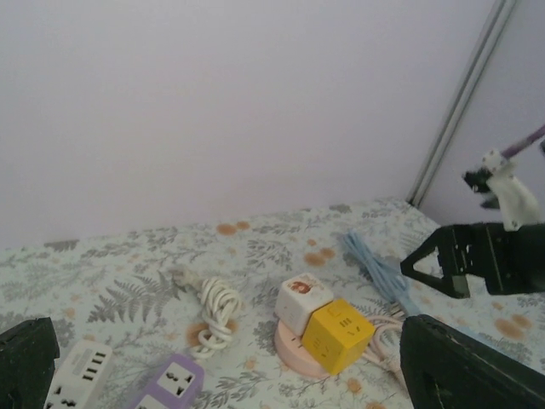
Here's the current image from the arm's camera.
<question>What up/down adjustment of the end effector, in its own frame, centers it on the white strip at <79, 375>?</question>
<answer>Down 28.6 cm.</answer>
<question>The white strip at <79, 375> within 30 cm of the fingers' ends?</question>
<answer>No.</answer>
